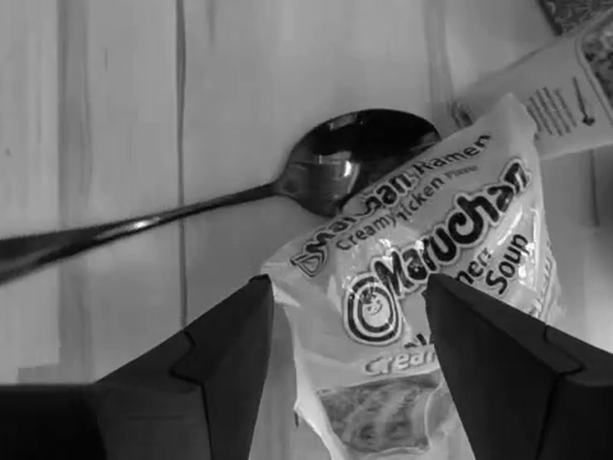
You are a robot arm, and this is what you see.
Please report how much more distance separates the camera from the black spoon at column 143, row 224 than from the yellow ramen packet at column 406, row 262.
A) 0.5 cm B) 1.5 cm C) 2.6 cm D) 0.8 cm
C
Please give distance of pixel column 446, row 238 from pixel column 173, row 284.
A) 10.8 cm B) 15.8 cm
A
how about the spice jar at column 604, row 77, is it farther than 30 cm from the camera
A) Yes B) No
B
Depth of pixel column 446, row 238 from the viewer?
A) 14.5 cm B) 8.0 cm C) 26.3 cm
A
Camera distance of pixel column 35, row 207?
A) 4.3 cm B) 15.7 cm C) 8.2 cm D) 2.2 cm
B
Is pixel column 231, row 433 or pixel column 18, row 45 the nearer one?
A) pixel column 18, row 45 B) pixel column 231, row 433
B
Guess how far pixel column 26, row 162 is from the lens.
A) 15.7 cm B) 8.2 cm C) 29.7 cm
A
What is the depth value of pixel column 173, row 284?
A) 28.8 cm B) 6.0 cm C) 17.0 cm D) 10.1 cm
C
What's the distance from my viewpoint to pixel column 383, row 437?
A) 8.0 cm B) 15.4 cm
B
